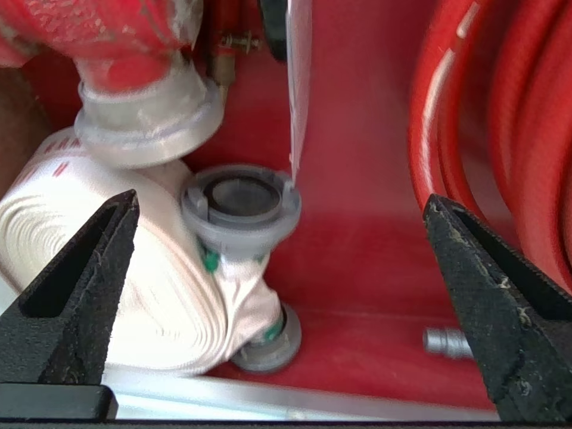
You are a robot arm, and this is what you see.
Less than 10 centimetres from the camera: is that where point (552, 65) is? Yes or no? No
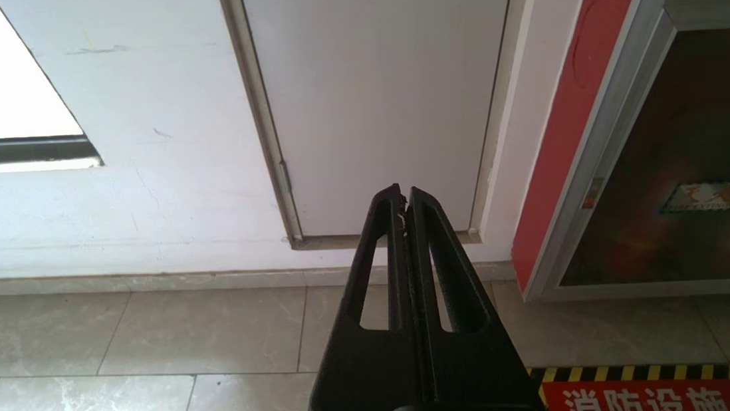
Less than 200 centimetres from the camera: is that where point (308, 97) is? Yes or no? Yes
